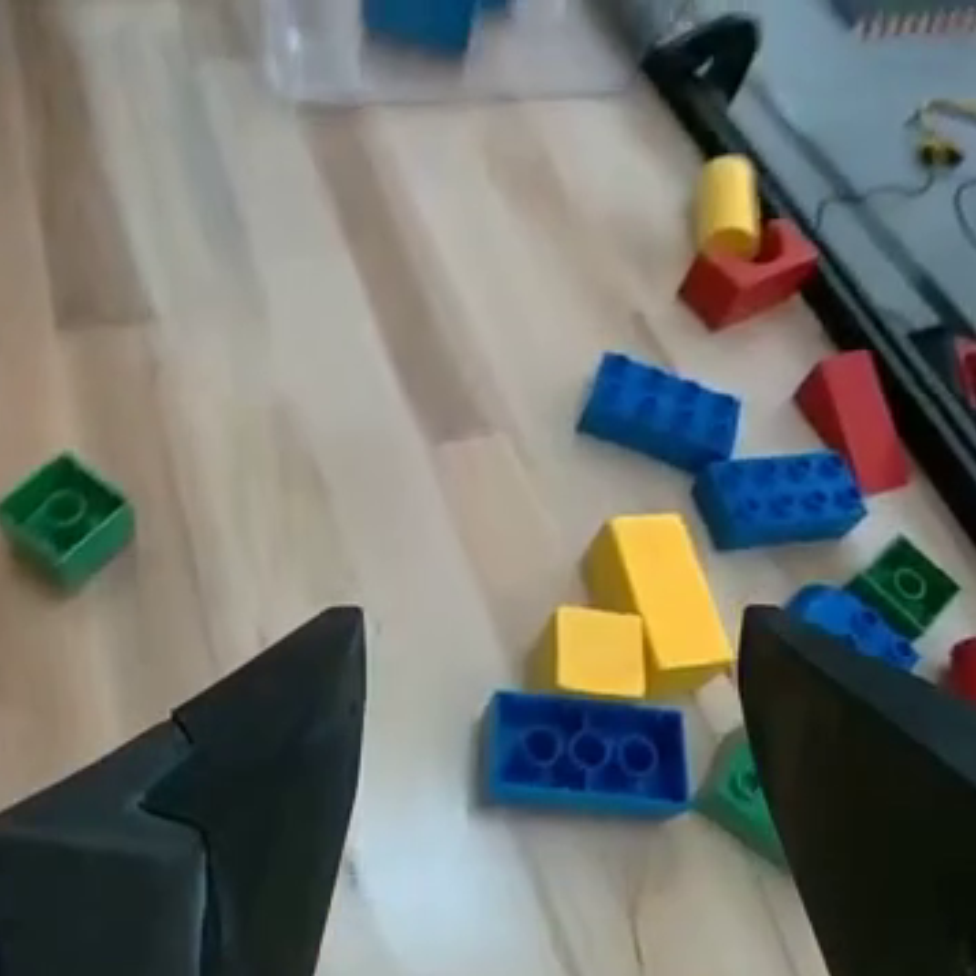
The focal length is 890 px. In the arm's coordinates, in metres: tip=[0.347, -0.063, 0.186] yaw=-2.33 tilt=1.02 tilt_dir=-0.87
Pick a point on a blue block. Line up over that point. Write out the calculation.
Blue block: pixel (580, 753)
Spot straight below the gripper: (388, 942)
Error right in the picture: about 0.058 m
Error up in the picture: about 0.055 m
Picture right, in the arm's axes = (cos(yaw), sin(yaw)) = (cos(-2.33), sin(-2.33)) = (-0.688, -0.725)
Picture up, in the arm's axes = (-sin(yaw), cos(yaw)) = (0.725, -0.688)
Move = error right * picture right + error up * picture up = 0.058 * (-0.688, -0.725) + 0.055 * (0.725, -0.688) = (0.000, -0.080) m
Target = tip + move = (0.347, -0.063) + (0.000, -0.080) = (0.347, -0.143) m
Distance to move = sqrt(0.000^2 + (-0.080)^2) = 0.080 m
Lined up before moving (within 0.02 m)? 0.080 >= 0.02, so no
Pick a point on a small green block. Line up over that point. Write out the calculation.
Small green block: pixel (64, 515)
Spot straight below the gripper: (388, 942)
Error right in the picture: about -0.119 m
Error up in the picture: about 0.123 m
Picture right, in the arm's axes = (cos(yaw), sin(yaw)) = (cos(-2.33), sin(-2.33)) = (-0.688, -0.725)
Picture up, in the arm's axes = (-sin(yaw), cos(yaw)) = (0.725, -0.688)
Move = error right * picture right + error up * picture up = -0.119 * (-0.688, -0.725) + 0.123 * (0.725, -0.688) = (0.171, 0.002) m
Target = tip + move = (0.347, -0.063) + (0.171, 0.002) = (0.518, -0.061) m
Distance to move = sqrt(0.171^2 + 0.002^2) = 0.171 m
Lined up before moving (within 0.02 m)? 0.171 >= 0.02, so no
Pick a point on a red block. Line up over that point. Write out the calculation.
Red block: pixel (843, 405)
Spot straight below the gripper: (388, 942)
Error right in the picture: about 0.190 m
Error up in the picture: about 0.220 m
Picture right, in the arm's axes = (cos(yaw), sin(yaw)) = (cos(-2.33), sin(-2.33)) = (-0.688, -0.725)
Picture up, in the arm's axes = (-sin(yaw), cos(yaw)) = (0.725, -0.688)
Move = error right * picture right + error up * picture up = 0.190 * (-0.688, -0.725) + 0.220 * (0.725, -0.688) = (0.029, -0.289) m
Target = tip + move = (0.347, -0.063) + (0.029, -0.289) = (0.376, -0.352) m
Distance to move = sqrt(0.029^2 + (-0.289)^2) = 0.290 m
Lined up before moving (within 0.02 m)? 0.290 >= 0.02, so no
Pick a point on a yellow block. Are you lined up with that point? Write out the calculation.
Yellow block: pixel (643, 564)
Spot straight below the gripper: (388, 942)
Error right in the picture: about 0.080 m
Error up in the picture: about 0.119 m
Picture right, in the arm's axes = (cos(yaw), sin(yaw)) = (cos(-2.33), sin(-2.33)) = (-0.688, -0.725)
Picture up, in the arm's axes = (-sin(yaw), cos(yaw)) = (0.725, -0.688)
Move = error right * picture right + error up * picture up = 0.080 * (-0.688, -0.725) + 0.119 * (0.725, -0.688) = (0.031, -0.140) m
Target = tip + move = (0.347, -0.063) + (0.031, -0.140) = (0.378, -0.203) m
Distance to move = sqrt(0.031^2 + (-0.140)^2) = 0.143 m
Lined up (within 0.02 m)? 0.143 >= 0.02, so no
